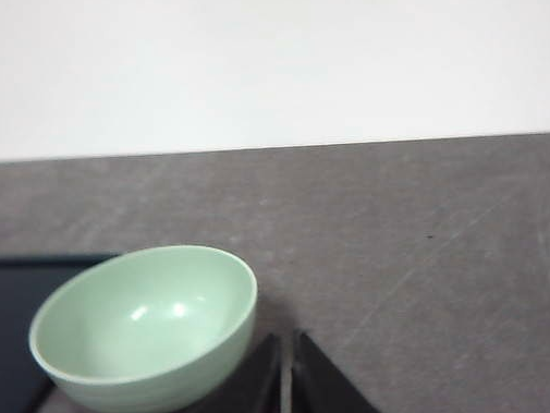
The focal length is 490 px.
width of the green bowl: 12.2 centimetres
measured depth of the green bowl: 36.6 centimetres
